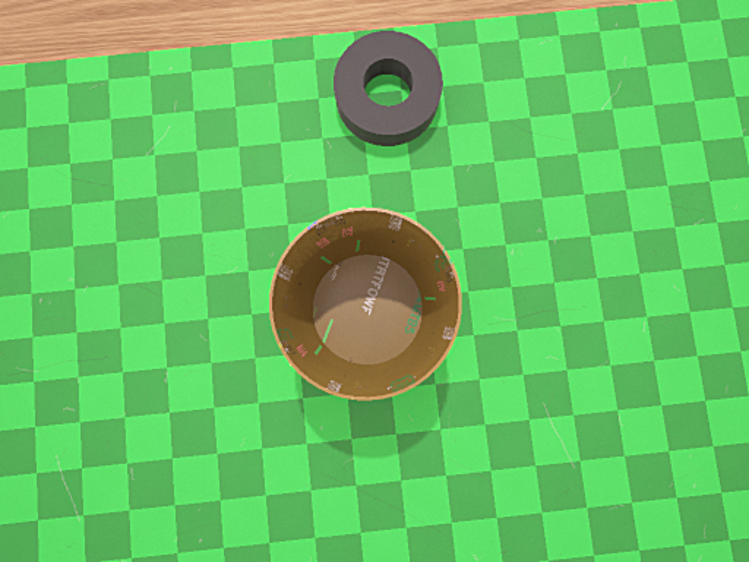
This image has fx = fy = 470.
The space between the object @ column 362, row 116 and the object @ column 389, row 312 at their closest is 6.9 cm.
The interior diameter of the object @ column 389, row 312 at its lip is 8.9 cm.
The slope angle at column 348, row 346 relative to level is 0°.
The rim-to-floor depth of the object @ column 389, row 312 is 7.3 cm.
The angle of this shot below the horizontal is 84°.
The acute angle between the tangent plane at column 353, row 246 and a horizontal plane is 76°.
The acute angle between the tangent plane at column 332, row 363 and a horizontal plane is 77°.
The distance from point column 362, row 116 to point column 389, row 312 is 12.5 cm.
